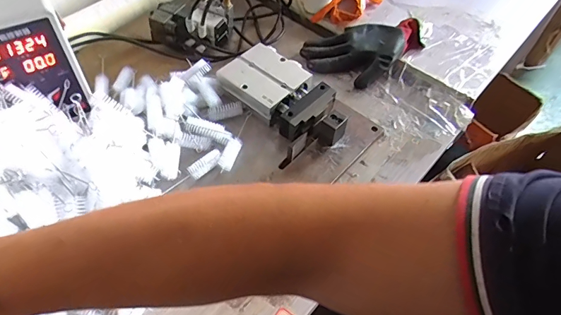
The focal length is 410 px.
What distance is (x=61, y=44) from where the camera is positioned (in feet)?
1.695

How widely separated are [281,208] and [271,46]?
487 mm

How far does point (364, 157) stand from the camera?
0.592m

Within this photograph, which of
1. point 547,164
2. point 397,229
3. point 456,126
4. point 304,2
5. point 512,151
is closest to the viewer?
point 397,229

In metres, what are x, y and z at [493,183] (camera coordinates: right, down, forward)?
(0.114, 0.014, 0.218)

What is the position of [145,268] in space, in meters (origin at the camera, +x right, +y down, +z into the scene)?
(-0.081, 0.066, 0.243)

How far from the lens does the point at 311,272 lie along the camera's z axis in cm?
23.8

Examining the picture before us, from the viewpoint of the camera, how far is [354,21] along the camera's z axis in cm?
73.4

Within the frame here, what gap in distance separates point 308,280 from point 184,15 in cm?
55.6

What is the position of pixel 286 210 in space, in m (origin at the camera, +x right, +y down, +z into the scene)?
(0.003, 0.031, 0.234)

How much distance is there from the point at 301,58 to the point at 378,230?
528 mm

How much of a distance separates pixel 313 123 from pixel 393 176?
0.449ft

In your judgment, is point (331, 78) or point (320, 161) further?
point (331, 78)

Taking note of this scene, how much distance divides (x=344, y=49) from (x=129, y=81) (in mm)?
357

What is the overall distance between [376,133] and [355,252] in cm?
40.9

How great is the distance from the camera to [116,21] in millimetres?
676

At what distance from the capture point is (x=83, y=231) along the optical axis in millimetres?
246

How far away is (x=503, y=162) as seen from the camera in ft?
3.896

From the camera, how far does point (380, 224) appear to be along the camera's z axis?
224 mm

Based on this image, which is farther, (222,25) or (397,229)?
(222,25)

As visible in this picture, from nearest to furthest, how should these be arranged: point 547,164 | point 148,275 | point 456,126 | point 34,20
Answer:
1. point 148,275
2. point 34,20
3. point 456,126
4. point 547,164

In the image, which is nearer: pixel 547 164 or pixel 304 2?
pixel 304 2

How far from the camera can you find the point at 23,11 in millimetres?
468
